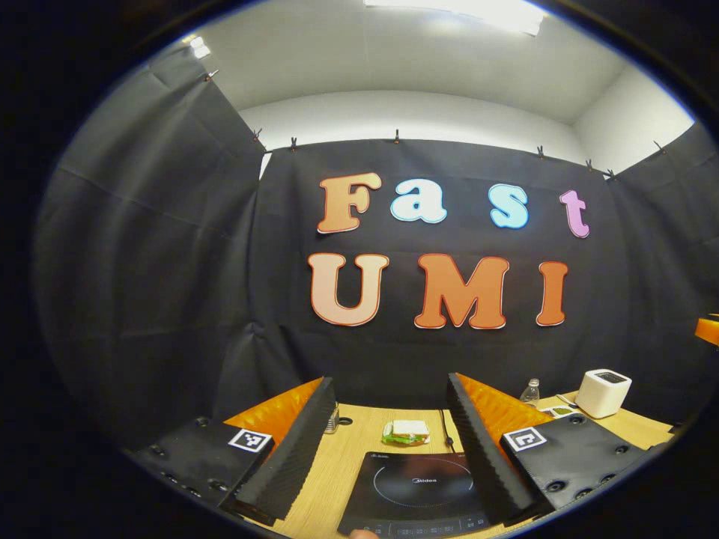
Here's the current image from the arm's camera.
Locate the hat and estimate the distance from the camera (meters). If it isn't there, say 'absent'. absent
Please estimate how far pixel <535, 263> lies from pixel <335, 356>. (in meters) About 0.947 metres
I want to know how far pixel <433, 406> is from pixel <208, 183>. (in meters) About 1.352 metres
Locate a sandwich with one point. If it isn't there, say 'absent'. <406, 431>
